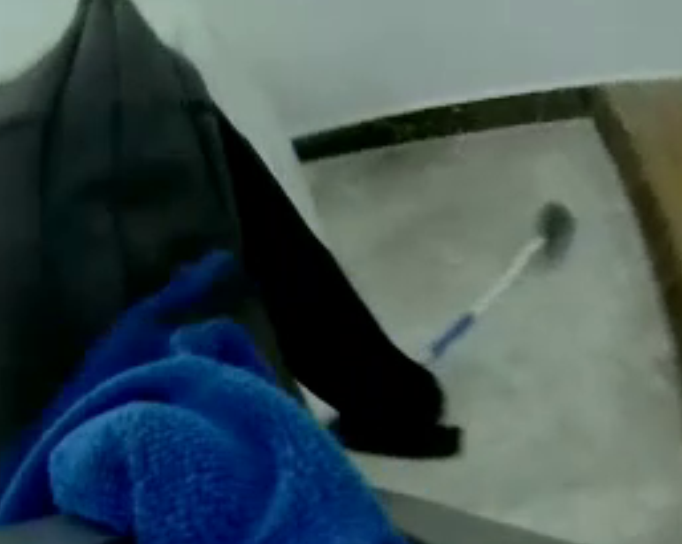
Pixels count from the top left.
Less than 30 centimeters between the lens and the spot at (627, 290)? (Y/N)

N

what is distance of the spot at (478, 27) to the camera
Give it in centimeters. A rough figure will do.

57

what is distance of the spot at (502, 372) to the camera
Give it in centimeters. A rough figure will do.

59

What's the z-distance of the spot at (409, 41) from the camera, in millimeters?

601

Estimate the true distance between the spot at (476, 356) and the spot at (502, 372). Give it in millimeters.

46

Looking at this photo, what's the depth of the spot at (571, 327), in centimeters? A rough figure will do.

60

